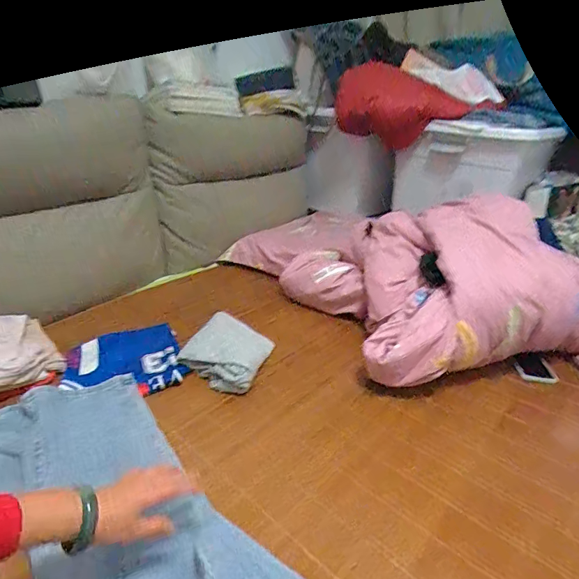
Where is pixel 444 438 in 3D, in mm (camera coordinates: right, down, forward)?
(286, 274, 748)

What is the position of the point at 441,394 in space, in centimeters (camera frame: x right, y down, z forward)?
(31.9, 22.1, 85.4)

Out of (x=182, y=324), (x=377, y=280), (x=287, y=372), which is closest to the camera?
(x=287, y=372)

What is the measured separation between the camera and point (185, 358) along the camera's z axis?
868 mm

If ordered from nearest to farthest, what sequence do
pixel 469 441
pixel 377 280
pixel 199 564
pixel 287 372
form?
1. pixel 199 564
2. pixel 469 441
3. pixel 287 372
4. pixel 377 280

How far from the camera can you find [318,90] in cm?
192.3

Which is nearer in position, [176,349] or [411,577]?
[411,577]

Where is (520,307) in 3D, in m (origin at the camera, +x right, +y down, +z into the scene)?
(0.480, 0.037, 0.846)

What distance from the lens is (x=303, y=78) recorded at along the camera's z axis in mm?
1785

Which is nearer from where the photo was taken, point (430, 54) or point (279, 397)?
point (279, 397)

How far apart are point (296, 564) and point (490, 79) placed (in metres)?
1.77

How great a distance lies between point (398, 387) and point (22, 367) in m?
0.75

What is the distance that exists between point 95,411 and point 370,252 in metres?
0.72

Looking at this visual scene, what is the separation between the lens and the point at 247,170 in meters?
1.84

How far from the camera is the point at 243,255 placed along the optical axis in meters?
1.52

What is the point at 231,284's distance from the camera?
4.143 ft

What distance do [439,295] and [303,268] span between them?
0.42m

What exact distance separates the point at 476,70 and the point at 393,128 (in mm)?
423

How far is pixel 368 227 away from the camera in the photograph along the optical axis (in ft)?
3.97

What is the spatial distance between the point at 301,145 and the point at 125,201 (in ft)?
2.88

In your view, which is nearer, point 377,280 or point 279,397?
point 279,397

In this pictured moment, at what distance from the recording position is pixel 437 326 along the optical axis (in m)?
0.82

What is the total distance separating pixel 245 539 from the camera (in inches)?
21.42
